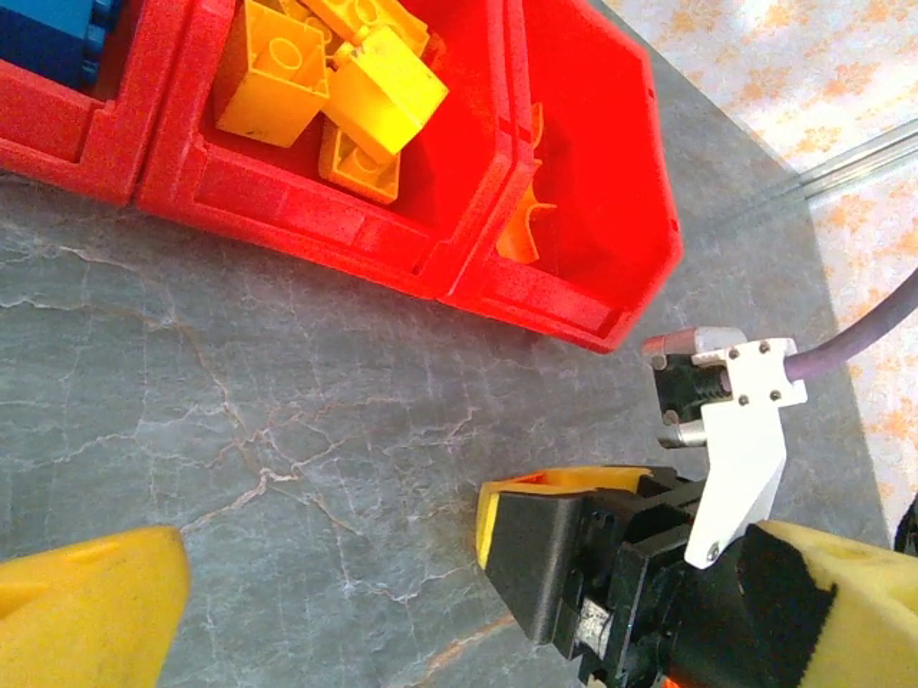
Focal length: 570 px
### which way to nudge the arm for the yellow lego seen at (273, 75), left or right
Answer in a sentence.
Relative to my fingers, the yellow lego seen at (273, 75) is on my left.

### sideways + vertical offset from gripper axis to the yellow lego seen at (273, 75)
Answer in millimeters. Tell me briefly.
Shift 71 mm left and 72 mm up.

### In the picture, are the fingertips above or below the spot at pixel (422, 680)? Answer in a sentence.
In the picture, the fingertips are above the spot at pixel (422, 680).

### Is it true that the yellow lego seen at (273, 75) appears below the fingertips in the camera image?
No.

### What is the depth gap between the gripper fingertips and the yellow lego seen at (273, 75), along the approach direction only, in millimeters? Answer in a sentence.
The axial distance from the jaws to the yellow lego seen at (273, 75) is 164 mm.

